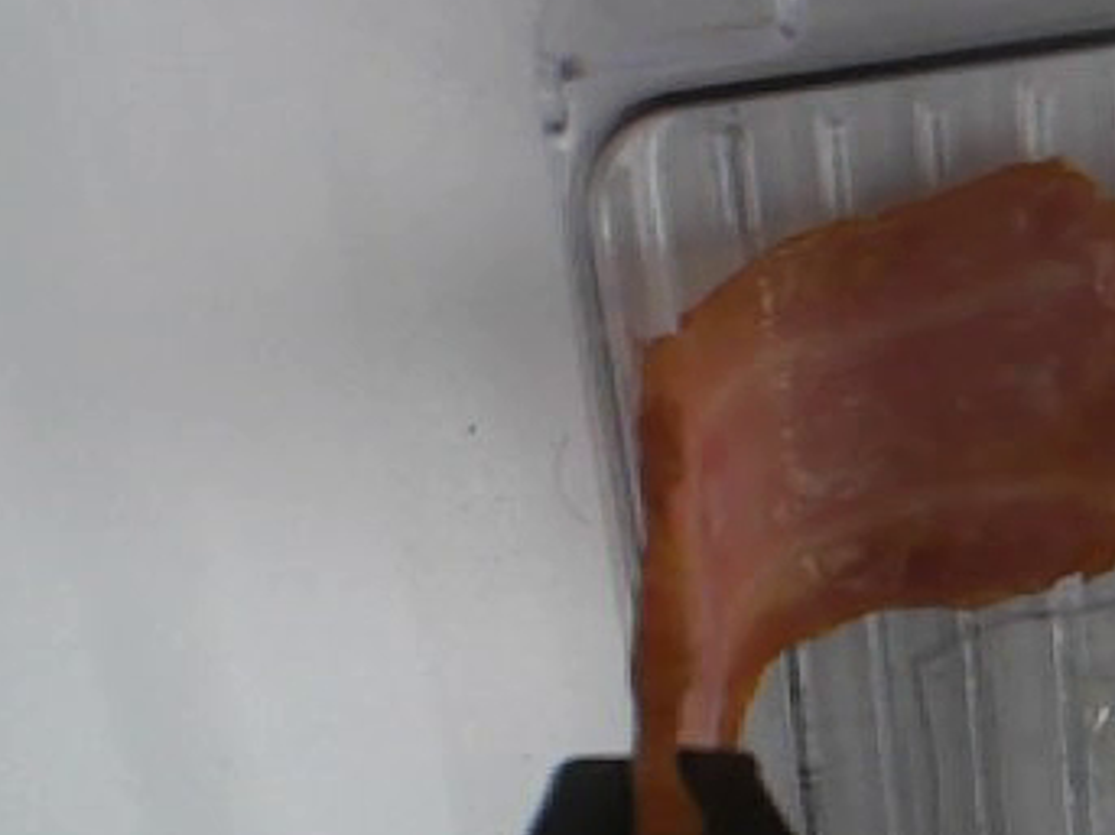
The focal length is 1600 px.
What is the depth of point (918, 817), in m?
0.202
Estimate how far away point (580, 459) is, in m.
0.188
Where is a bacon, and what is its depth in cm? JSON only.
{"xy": [898, 414], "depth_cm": 18.2}
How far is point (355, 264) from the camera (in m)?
0.180
